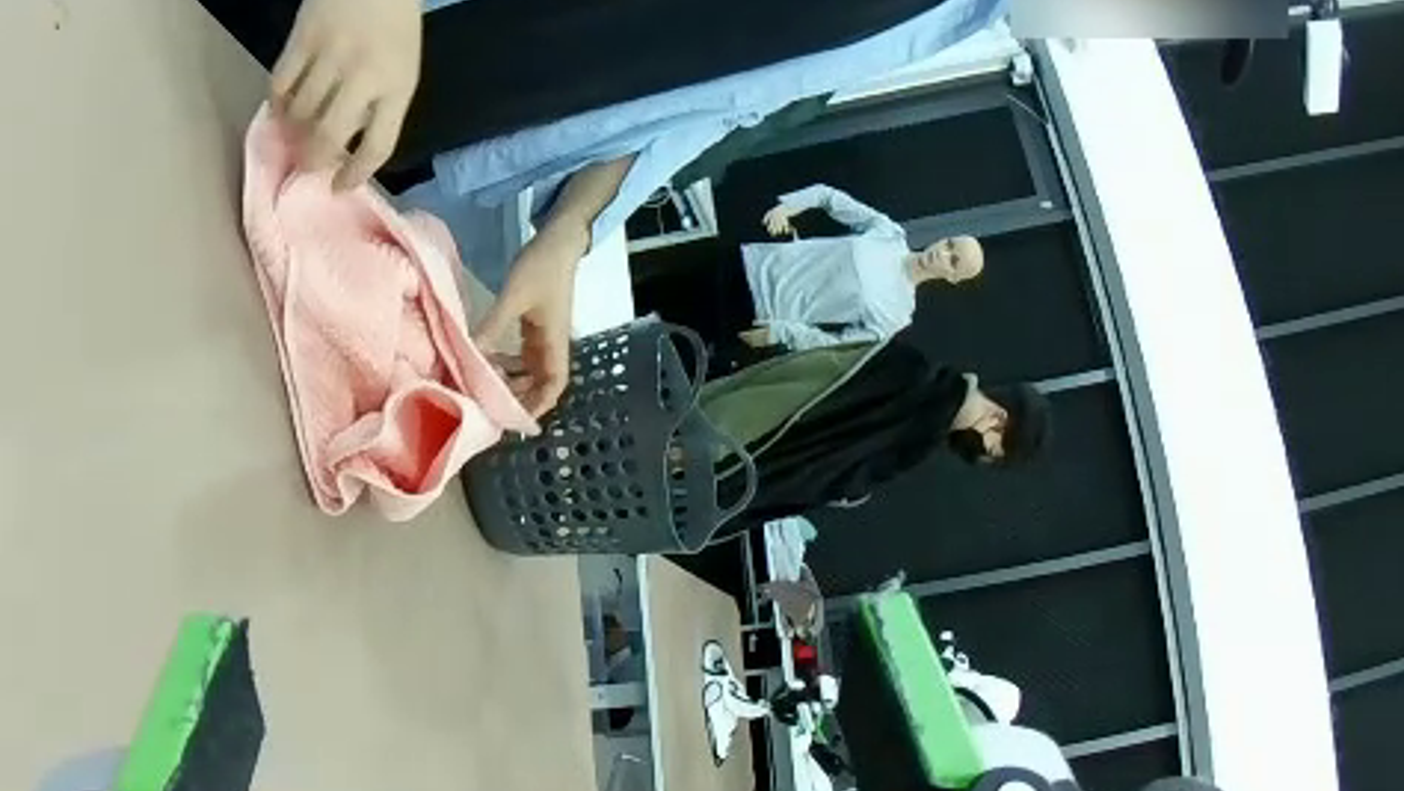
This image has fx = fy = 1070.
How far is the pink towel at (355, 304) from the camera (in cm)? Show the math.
True size ≈ 29.0 cm
Edges: (272, 116), (437, 490)
Size in pixels = sqrt((437 - 272)^2 + (490 - 116)^2) = 409 px
Depth = focal length * true size / size in pixels = 1070 * 29.0 / 409 = 75.9 cm
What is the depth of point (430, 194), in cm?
101.2
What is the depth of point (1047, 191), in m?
5.217
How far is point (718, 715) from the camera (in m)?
2.570
